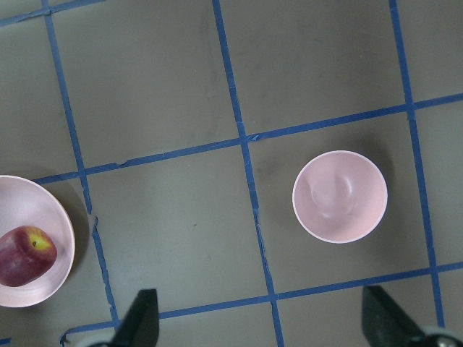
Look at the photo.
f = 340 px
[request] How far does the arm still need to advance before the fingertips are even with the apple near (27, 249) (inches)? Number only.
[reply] 10.3
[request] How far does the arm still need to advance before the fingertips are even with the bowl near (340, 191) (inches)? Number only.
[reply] 12.1
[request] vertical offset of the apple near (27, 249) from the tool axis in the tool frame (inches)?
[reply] 2.6 down
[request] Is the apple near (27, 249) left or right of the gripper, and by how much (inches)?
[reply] 11.0 left
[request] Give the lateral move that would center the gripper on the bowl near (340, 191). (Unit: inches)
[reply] 5.3 right
